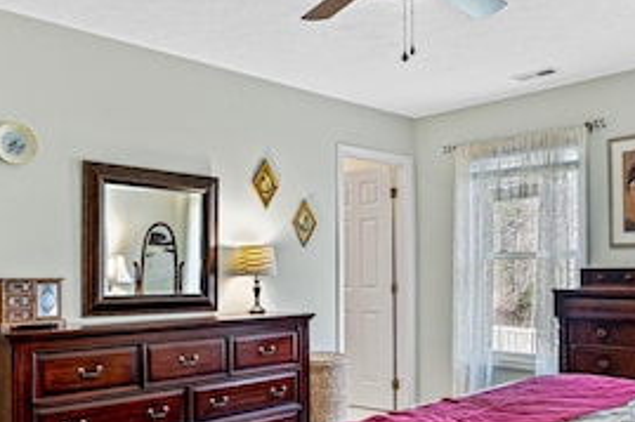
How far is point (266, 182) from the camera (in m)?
4.46
